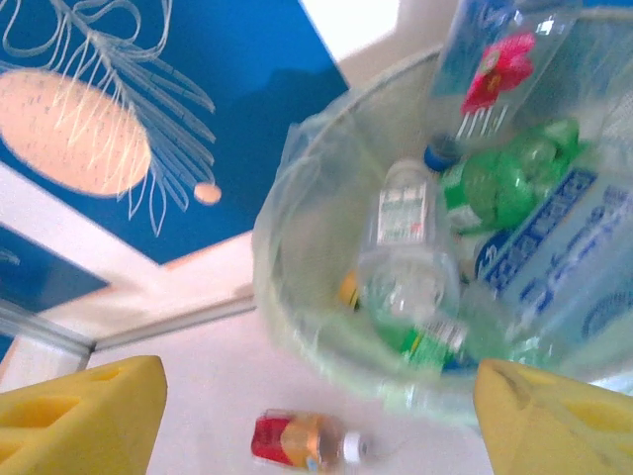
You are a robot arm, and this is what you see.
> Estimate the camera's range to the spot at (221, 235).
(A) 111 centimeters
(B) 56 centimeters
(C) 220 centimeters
B
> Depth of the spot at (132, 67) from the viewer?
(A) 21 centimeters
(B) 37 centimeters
B
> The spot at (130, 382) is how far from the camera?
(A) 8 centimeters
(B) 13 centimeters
A
